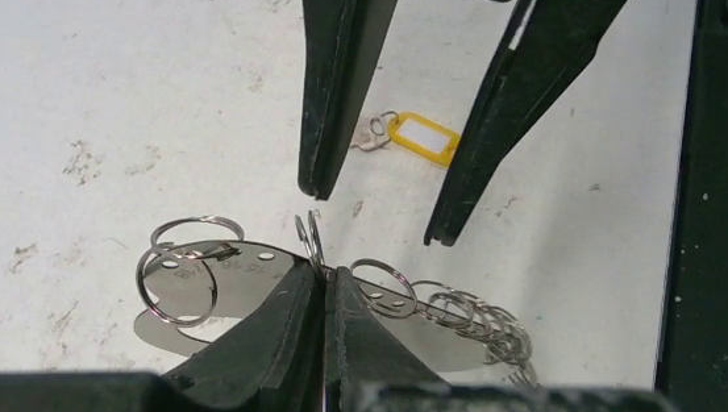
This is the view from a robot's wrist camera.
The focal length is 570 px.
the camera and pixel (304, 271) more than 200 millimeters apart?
nope
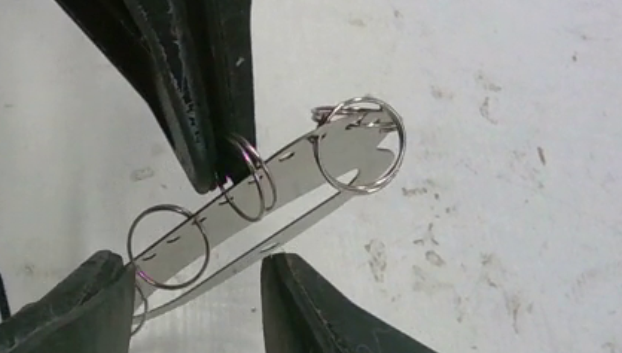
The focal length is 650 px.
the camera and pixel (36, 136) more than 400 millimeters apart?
nope
